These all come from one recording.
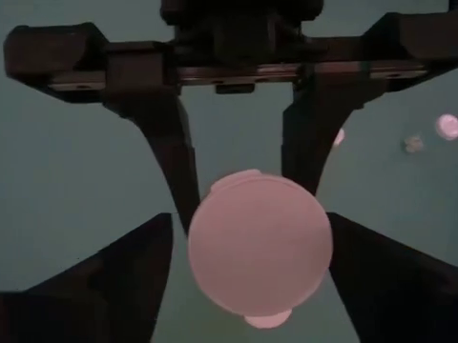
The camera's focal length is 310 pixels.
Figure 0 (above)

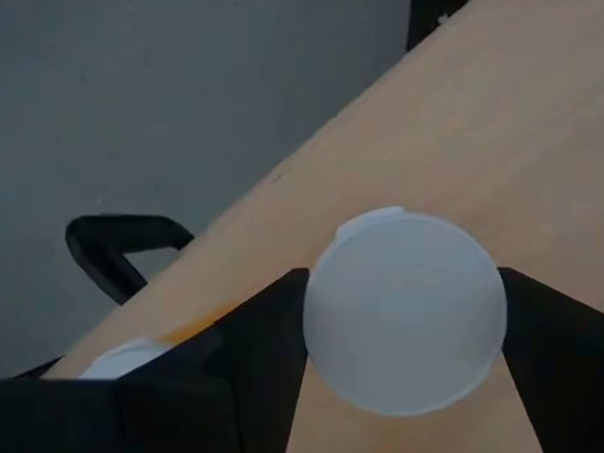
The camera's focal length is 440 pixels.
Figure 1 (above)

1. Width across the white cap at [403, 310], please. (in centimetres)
About 4.5 centimeters.
